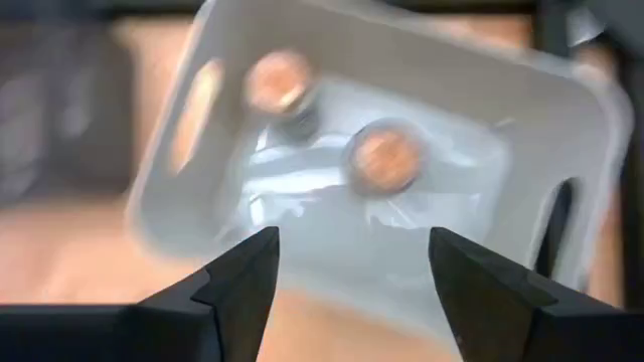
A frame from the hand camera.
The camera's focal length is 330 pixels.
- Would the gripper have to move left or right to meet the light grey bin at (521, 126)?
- right
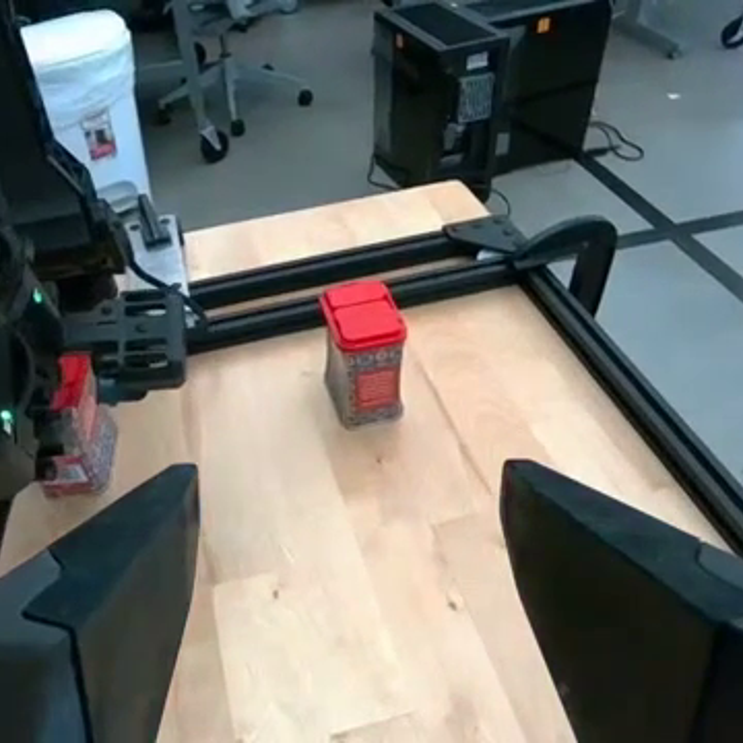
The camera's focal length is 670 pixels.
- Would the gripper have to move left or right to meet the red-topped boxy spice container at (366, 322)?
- right
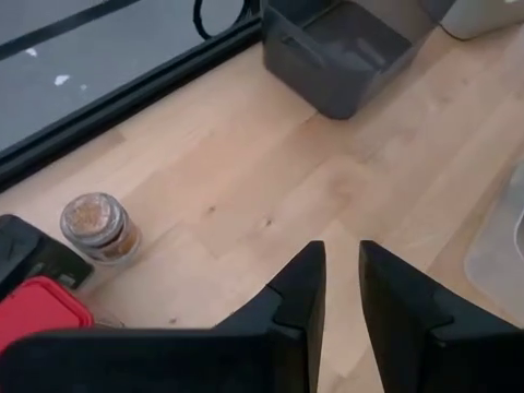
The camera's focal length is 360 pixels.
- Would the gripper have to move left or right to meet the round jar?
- left
